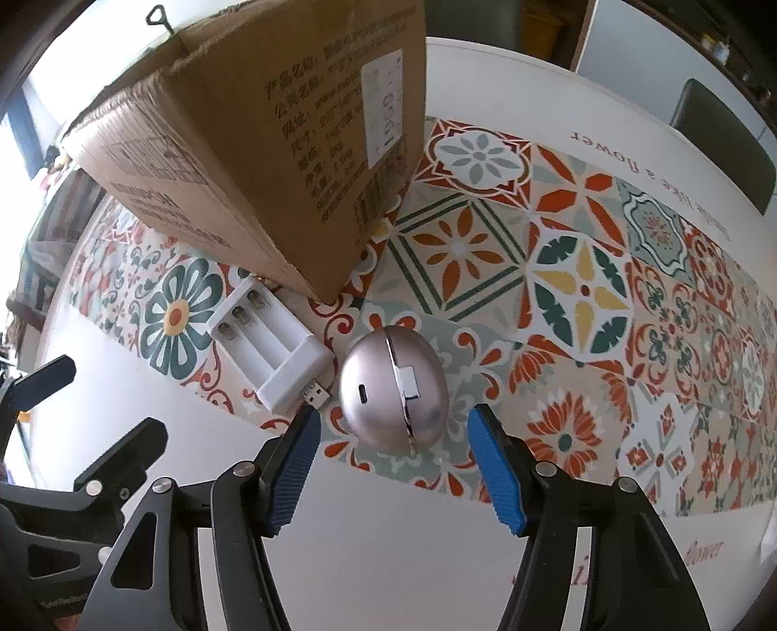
(1) How much jaw opening does the silver egg-shaped gadget require? Reply in plain English.
Solution: For the silver egg-shaped gadget, the width is 5.0 centimeters.
(2) how far away is the tabletop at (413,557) from the camera in this shot
Reply in plain English.
Solution: Along the camera's viewing axis, the tabletop is 13.1 centimeters out.
